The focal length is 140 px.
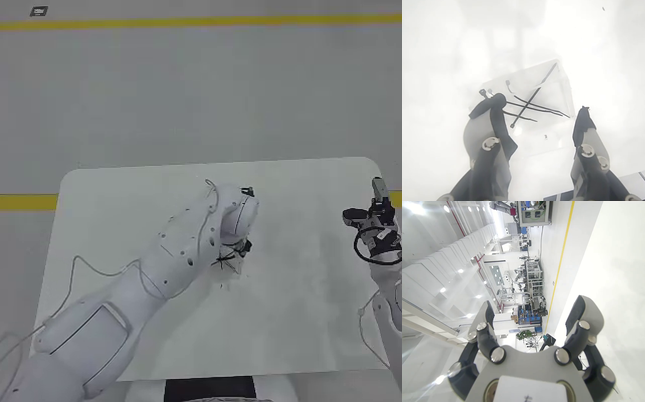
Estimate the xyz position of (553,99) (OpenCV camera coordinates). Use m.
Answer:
(0.039, 0.000, 0.181)

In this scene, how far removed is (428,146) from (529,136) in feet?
0.51

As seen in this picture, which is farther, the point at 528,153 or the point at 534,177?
the point at 534,177

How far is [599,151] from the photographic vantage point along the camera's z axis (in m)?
0.08

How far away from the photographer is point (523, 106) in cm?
18.9

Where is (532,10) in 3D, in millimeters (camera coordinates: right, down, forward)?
(9, -76, 133)

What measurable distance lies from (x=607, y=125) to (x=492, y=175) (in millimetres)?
195

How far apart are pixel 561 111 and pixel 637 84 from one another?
0.10m

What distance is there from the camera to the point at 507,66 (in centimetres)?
16.1

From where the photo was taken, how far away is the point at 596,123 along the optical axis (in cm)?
20.1

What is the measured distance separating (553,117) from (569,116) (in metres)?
0.02

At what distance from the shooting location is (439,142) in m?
0.23

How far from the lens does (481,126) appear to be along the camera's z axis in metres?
0.10

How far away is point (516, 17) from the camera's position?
136 mm

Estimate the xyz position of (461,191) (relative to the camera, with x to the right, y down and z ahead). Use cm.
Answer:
(-3.0, 4.5, 7.2)

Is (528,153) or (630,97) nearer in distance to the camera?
(630,97)

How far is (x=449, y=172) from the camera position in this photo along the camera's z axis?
0.28 metres

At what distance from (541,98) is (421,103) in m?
0.14

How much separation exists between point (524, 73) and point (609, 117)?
13.8cm

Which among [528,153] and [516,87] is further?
[528,153]

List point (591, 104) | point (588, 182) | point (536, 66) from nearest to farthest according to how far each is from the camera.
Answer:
point (588, 182), point (536, 66), point (591, 104)

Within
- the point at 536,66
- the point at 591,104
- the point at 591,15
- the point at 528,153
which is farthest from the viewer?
the point at 528,153

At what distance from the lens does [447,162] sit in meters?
0.26
